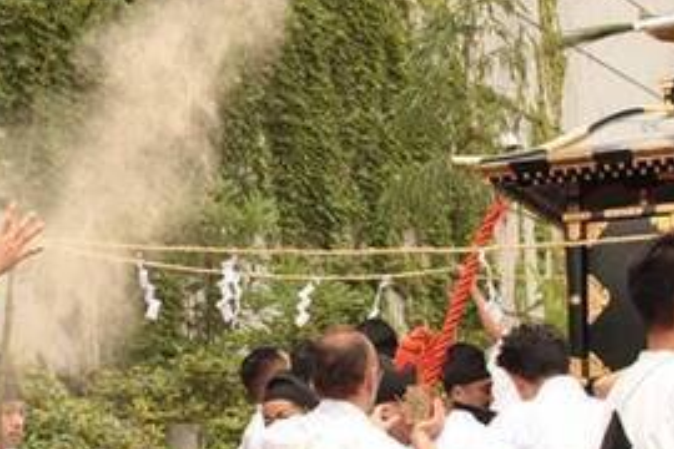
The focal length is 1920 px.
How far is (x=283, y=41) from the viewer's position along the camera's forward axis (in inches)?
643

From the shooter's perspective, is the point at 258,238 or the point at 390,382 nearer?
the point at 390,382

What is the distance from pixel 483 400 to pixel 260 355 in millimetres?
1147

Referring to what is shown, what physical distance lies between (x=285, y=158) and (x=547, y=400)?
798cm

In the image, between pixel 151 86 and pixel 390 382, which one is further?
pixel 151 86

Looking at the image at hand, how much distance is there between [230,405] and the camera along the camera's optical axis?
1280cm

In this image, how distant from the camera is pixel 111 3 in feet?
45.6

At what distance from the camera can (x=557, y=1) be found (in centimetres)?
2272

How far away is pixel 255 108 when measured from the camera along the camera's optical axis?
1584 cm

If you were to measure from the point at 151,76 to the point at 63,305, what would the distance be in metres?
1.95

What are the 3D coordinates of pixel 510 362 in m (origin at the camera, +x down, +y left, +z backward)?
(0.62, -0.77, -8.58)

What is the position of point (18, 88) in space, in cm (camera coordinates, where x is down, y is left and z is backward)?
(-94, 221, -1326)

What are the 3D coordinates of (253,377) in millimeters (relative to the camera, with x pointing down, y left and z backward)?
(778, 424, -9726)

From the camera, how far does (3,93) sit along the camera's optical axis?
13.1 meters

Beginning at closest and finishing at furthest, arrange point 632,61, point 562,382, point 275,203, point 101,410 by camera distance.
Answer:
point 562,382
point 101,410
point 275,203
point 632,61

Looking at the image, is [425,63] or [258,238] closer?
[258,238]

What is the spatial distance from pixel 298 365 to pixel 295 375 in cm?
19

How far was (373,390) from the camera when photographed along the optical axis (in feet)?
24.7

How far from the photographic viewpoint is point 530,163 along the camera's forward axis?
11802 millimetres

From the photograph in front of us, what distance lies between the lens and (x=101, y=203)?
555 inches

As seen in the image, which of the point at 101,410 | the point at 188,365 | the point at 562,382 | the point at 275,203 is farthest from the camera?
the point at 275,203

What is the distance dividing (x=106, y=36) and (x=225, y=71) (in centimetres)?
176

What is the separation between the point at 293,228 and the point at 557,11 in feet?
24.7
